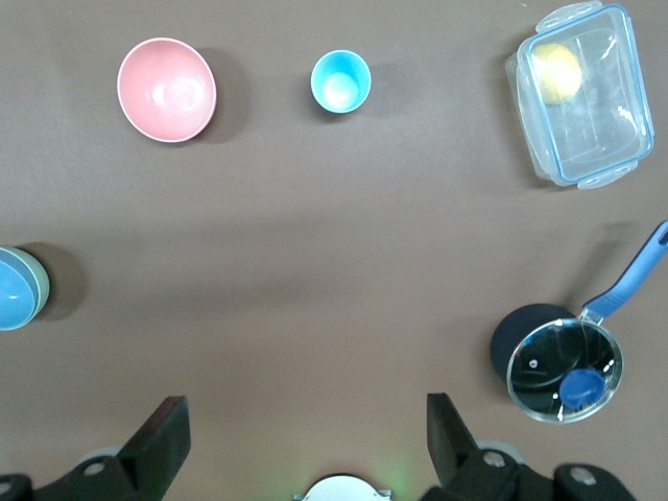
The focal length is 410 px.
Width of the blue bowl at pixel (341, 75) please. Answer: Maybe 8.2 cm.
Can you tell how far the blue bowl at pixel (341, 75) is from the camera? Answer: Approximately 57.9 cm.
